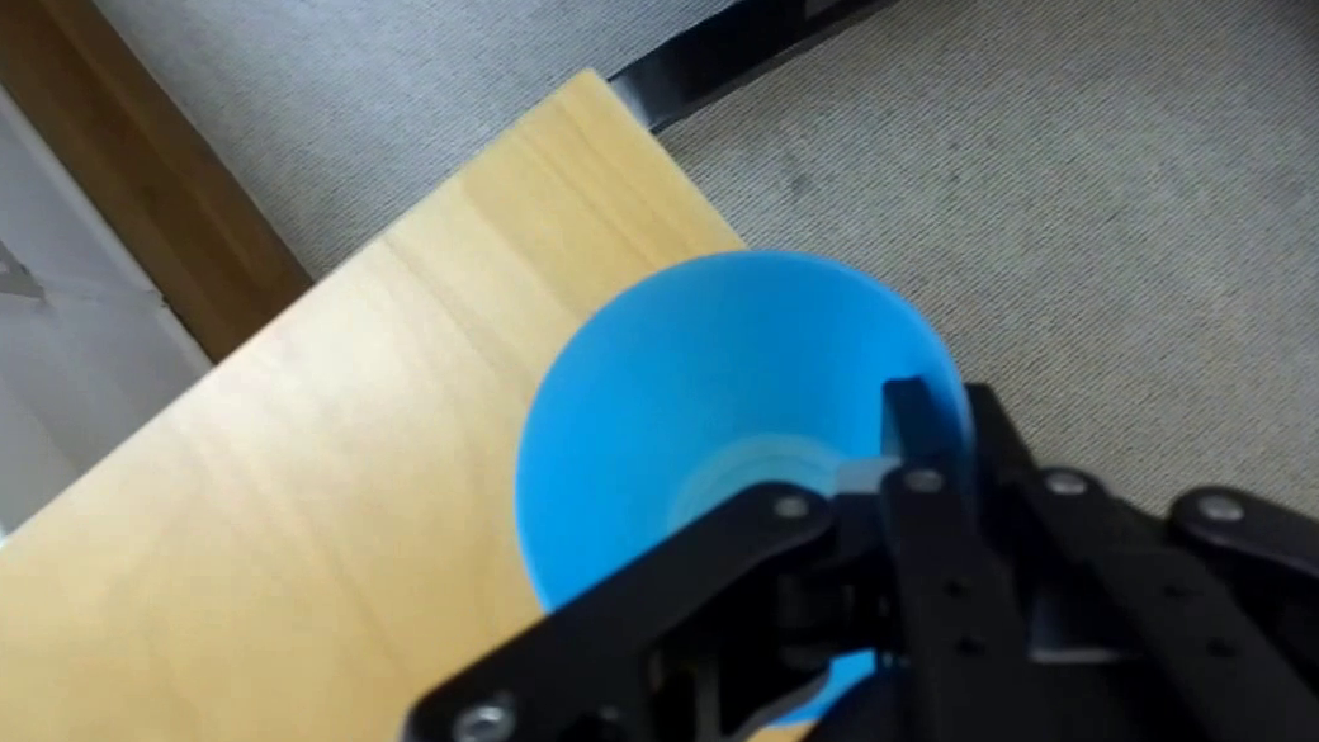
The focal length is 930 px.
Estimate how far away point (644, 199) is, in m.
0.32
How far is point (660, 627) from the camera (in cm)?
9.7
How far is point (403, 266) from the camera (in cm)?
31.8
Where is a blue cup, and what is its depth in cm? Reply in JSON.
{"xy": [710, 391], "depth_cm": 18.6}
